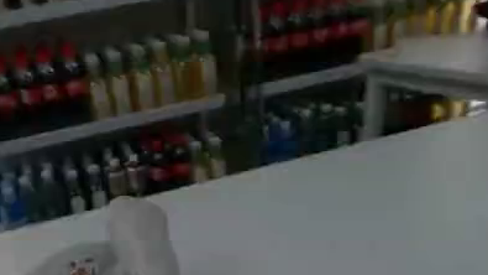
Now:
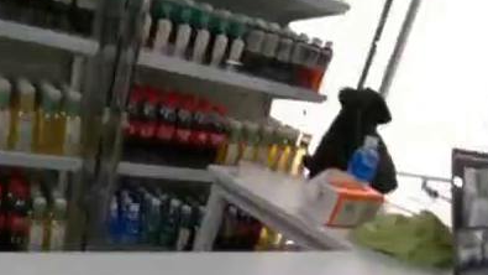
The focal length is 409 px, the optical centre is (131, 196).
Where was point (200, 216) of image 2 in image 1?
[359, 112]
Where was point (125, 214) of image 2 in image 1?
[277, 134]
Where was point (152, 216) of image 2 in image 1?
[305, 127]
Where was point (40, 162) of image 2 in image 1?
[185, 109]
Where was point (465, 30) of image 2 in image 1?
out of view
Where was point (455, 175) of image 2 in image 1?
out of view
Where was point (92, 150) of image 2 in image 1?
[232, 82]
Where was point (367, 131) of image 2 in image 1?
out of view
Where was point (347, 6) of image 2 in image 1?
out of view
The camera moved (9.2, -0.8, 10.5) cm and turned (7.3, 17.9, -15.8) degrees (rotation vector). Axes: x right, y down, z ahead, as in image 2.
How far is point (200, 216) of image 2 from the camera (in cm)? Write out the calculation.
Same point in image 1: (359, 112)
Lens distortion: small
With the camera's turn undone = (359, 112) rotated by (-7.3, -17.9, 15.8) degrees = (218, 212)
Parallax in x = 218 - 200 = 18 px
Pixels from centre = 218 - 131 = 87 px
Depth = (focal length · move right - pixels from centre · move ahead) / parallax = (409 · 9.2 - 87 · 10.5) / 18 = (3762.8 - 913.5) / 18 = 2849.3 / 18 = 158.3 cm
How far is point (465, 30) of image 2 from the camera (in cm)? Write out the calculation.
Same point in image 1: out of view, so can't triangulate
Depth ≈ 264.5 cm
